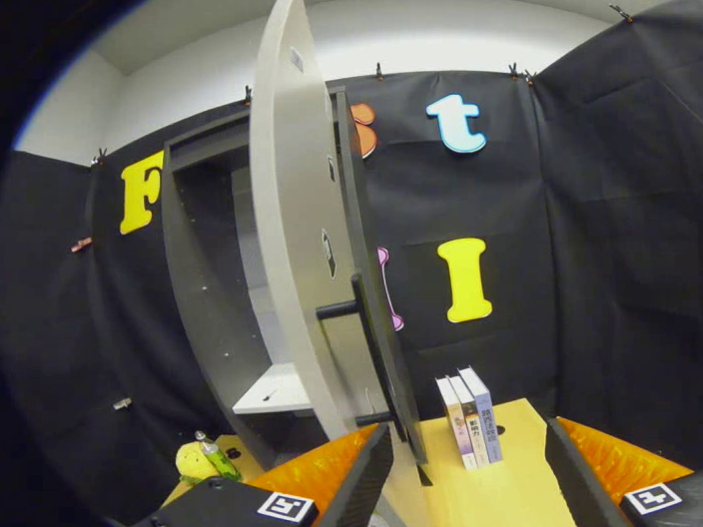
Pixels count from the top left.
- true distance the desk at (x=498, y=515) to point (x=518, y=97): 1.488 metres
- point (x=434, y=182) depth from viewpoint: 1.027 metres
- point (x=518, y=97) or the desk at (x=498, y=515) farther away: point (x=518, y=97)
- range point (x=456, y=97) to point (x=597, y=152): 0.544 metres
- point (x=195, y=294) camera range: 0.603 metres
